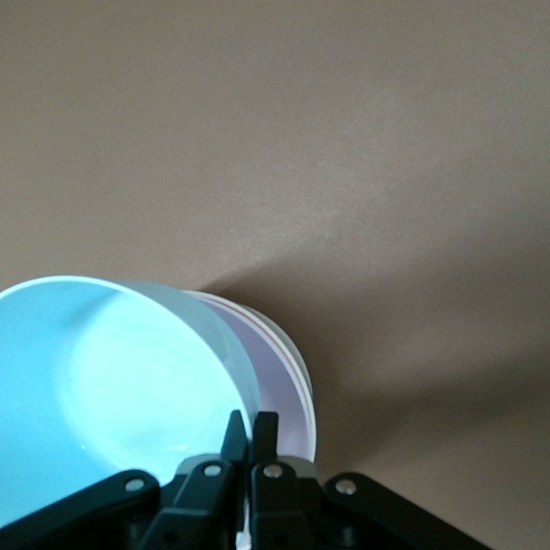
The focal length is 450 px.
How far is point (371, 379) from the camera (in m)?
0.223
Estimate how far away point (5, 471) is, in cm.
16.7
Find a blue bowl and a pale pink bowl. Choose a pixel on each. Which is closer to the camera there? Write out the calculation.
Blue bowl: pixel (88, 391), depth ≈ 19.3 cm
Pale pink bowl: pixel (281, 395), depth ≈ 22.1 cm
Depths: 19.3 < 22.1
Answer: blue bowl
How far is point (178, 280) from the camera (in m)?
0.248
